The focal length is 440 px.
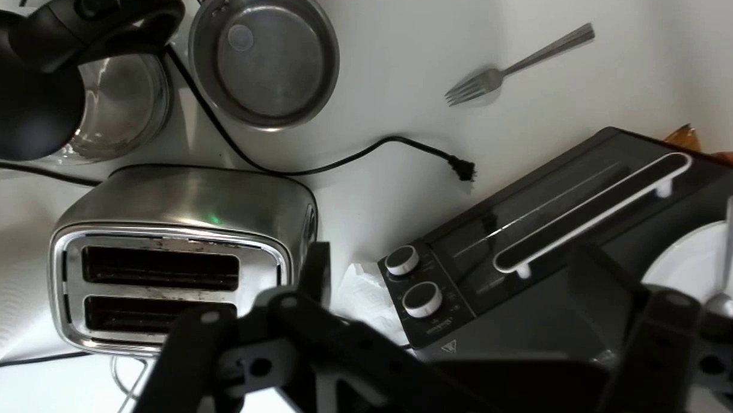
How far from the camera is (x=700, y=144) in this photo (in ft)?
2.12

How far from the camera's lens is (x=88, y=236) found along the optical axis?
1.285 ft

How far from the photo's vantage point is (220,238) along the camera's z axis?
1.322ft

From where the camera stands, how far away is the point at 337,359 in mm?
88

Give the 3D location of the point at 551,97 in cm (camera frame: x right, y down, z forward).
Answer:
(25.2, -14.8, 60.4)

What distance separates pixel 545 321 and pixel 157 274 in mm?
388

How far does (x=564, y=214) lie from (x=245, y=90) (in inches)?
15.62

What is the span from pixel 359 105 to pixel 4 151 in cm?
36.9

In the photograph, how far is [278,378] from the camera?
0.12m

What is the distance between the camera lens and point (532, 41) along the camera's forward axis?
58.1 centimetres

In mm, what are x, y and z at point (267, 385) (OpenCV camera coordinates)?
(-26, 47, 115)

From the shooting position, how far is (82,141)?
496mm

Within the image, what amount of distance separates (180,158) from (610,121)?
1.922 feet

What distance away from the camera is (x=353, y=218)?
23.97 inches

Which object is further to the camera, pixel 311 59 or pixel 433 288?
pixel 311 59

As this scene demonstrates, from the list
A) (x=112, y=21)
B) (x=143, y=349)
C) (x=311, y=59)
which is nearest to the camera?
(x=112, y=21)

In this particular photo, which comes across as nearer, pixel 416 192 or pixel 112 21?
pixel 112 21

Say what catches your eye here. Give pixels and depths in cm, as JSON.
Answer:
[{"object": "pale triangular warning sign", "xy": [448, 346], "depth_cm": 43.7}, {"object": "black box-shaped toaster oven", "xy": [509, 329], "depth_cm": 44.0}]
